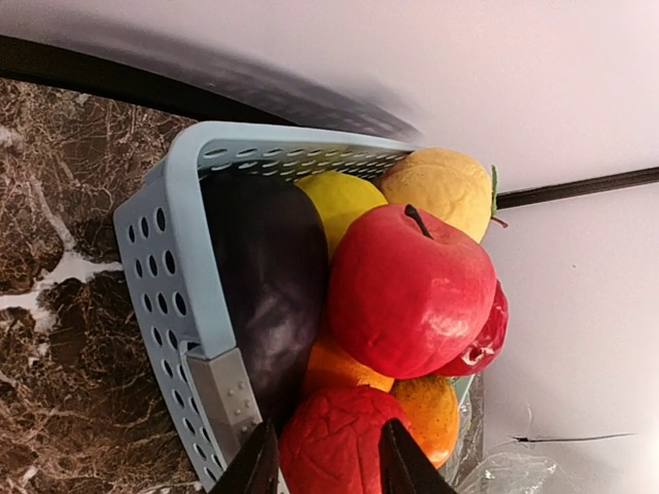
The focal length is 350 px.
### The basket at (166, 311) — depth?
Roughly 122 mm.

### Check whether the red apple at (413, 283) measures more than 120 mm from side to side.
No.

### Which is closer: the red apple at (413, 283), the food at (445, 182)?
The red apple.

